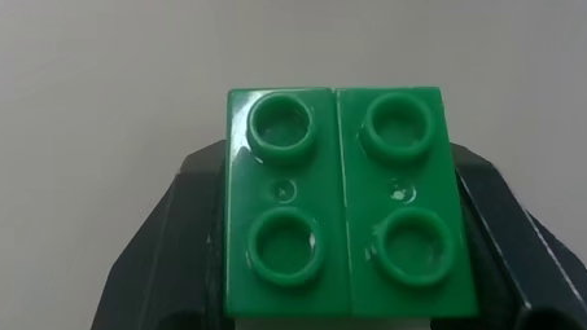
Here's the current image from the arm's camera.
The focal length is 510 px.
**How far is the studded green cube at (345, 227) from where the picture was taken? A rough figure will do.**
0.07 metres

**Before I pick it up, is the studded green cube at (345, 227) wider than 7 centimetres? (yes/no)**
No

